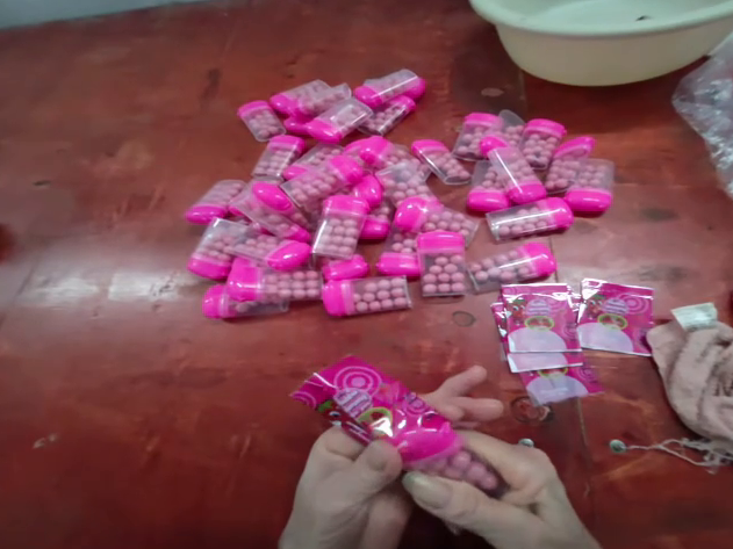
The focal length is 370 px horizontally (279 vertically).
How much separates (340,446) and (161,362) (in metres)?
0.21

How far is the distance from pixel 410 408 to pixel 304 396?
0.167 feet

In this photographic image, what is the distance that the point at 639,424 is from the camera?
0.22 m

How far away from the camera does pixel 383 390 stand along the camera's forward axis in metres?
0.18

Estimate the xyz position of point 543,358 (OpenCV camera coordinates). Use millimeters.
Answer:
(131, 82, 251)

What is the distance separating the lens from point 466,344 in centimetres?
27.3

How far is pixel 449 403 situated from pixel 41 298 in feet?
1.38

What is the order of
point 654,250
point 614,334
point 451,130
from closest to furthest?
point 614,334 → point 654,250 → point 451,130

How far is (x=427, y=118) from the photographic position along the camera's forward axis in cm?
40.2

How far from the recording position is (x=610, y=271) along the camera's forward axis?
0.887ft

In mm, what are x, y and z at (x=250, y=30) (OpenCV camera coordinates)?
(-162, -468, 558)

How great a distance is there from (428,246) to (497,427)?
0.609ft

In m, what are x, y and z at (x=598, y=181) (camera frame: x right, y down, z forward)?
(0.210, -0.112, 0.301)

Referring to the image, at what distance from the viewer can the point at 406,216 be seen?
0.978 feet

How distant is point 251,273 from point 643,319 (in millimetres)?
305

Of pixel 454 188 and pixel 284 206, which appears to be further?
pixel 454 188

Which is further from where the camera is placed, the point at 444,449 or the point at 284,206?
the point at 284,206

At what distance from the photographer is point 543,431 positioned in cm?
23.4

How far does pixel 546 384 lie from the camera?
9.66 inches

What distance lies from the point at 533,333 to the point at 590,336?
4.1 cm

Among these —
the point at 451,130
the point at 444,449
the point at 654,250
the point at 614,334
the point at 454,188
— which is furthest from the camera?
the point at 451,130

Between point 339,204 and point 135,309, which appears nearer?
point 339,204

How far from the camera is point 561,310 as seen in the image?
0.26 m
